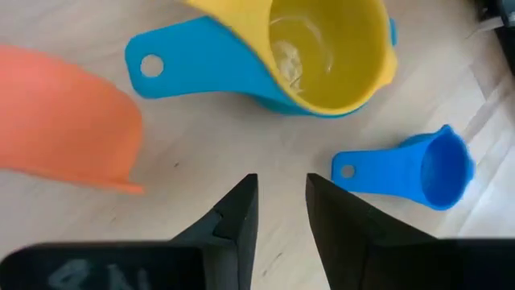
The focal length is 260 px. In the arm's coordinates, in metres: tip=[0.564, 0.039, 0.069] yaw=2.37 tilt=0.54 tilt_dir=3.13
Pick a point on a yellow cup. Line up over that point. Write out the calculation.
Yellow cup: at (319, 41)
Going straight down, the gripper lands at: (226, 171)
Gap right in the image ≈ 0.059 m
Gap up in the image ≈ 0.090 m
Image right, in the arm's axes = (cos(yaw), sin(yaw)) = (cos(2.37), sin(2.37)) = (-0.717, 0.697)
Image up, in the arm's axes = (-sin(yaw), cos(yaw)) = (-0.697, -0.717)
Move = gap right × image right + gap up × image up = 0.059 × (-0.717, 0.697) + 0.090 × (-0.697, -0.717) = (-0.105, -0.023) m
New position = tip + move = (0.564, 0.039) + (-0.105, -0.023) = (0.459, 0.016) m
Distance to move = √((-0.105)² + (-0.023)²) = 0.107 m
Already lined up (within 0.02 m)? 0.107 ≥ 0.02, so no
